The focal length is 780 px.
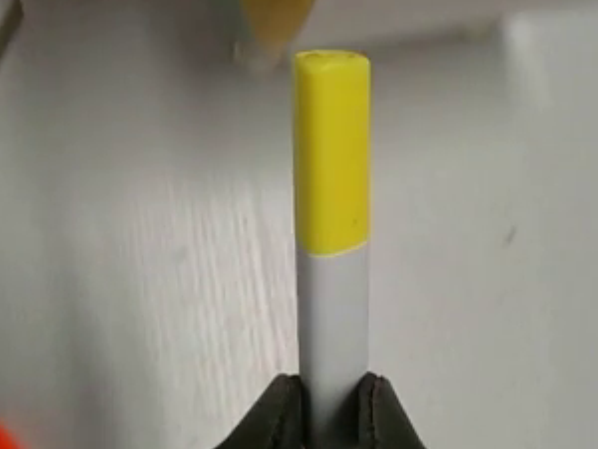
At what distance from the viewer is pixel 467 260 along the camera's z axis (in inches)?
16.44

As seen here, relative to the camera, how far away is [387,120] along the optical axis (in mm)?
422

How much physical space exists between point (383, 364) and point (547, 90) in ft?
0.606

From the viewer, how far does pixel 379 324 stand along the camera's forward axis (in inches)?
15.79

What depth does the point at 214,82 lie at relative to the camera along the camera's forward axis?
40.7 cm

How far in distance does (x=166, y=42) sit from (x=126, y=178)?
0.072 metres

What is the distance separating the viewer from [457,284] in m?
0.414

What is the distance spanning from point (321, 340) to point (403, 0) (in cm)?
17.5

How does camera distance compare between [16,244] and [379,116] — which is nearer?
[16,244]

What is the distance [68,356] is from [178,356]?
50mm

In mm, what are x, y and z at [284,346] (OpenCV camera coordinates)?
(-7, 61, 389)

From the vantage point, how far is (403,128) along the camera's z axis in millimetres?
423

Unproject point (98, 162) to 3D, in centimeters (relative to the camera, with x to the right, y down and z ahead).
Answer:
(-9.5, -2.9, 38.8)

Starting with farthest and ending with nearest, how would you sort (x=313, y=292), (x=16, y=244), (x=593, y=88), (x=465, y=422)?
(x=593, y=88) > (x=465, y=422) > (x=16, y=244) > (x=313, y=292)

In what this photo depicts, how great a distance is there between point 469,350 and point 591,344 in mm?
75

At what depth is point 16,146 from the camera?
381mm

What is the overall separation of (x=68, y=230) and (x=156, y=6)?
0.120 m

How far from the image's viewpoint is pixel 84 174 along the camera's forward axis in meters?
0.385

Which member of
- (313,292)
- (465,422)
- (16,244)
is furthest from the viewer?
(465,422)

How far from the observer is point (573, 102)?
17.66 inches

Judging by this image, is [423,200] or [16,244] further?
[423,200]

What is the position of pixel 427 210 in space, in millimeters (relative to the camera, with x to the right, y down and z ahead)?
(69, -7, 418)

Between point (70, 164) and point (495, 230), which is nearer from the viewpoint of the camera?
point (70, 164)
